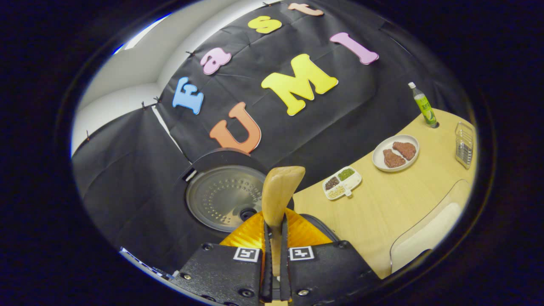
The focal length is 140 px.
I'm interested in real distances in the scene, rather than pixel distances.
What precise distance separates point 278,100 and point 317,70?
1.005ft

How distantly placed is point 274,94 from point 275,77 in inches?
4.52

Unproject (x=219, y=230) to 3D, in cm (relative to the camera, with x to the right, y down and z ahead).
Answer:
(-11.4, 18.1, 23.5)

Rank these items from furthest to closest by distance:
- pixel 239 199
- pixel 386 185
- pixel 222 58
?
pixel 222 58 → pixel 386 185 → pixel 239 199

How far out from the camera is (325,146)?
0.696 m

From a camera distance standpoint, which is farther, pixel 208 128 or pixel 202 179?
pixel 208 128

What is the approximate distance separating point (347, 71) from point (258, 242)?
85.2cm

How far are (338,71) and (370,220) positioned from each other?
0.787 m

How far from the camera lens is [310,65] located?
57.1 centimetres

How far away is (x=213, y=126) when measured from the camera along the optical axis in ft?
2.542

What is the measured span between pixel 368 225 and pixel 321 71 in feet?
2.656

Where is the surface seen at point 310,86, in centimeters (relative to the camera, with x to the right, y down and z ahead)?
(20.5, -42.4, 61.9)

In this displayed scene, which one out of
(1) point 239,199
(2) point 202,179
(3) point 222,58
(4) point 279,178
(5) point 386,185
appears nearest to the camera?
(4) point 279,178

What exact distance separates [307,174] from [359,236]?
0.521 metres

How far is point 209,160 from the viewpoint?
0.185 metres

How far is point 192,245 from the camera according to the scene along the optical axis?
54.4cm

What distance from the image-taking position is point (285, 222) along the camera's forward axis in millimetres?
106

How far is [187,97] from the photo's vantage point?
730mm

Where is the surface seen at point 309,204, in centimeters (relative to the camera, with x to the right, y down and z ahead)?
(16.3, 24.4, 55.5)

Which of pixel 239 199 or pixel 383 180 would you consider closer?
pixel 239 199

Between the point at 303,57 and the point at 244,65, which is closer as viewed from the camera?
the point at 303,57

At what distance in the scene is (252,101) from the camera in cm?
70.3

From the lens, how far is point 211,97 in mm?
721
